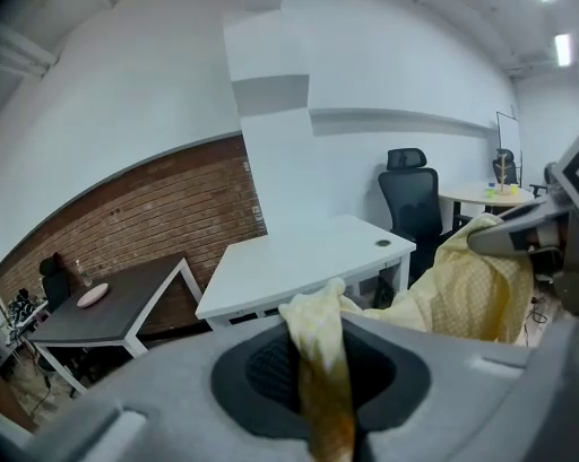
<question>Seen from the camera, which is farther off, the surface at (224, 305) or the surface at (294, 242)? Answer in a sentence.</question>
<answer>The surface at (294, 242), it's more distant.</answer>
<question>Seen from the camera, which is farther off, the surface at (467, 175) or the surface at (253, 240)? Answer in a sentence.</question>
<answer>The surface at (467, 175), it's more distant.</answer>
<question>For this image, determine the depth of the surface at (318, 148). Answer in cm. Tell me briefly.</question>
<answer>Approximately 117.0 cm.</answer>
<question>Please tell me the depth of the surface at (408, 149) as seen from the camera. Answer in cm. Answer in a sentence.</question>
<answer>Its depth is about 110.4 cm.</answer>
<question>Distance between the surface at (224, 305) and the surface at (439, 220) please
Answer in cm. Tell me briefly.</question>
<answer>Around 154.4 cm, point to point.</answer>
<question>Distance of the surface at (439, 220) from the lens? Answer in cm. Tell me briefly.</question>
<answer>106.1 cm, roughly.</answer>
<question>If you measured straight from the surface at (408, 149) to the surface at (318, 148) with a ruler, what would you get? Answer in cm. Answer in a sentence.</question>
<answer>They're about 75.9 cm apart.</answer>
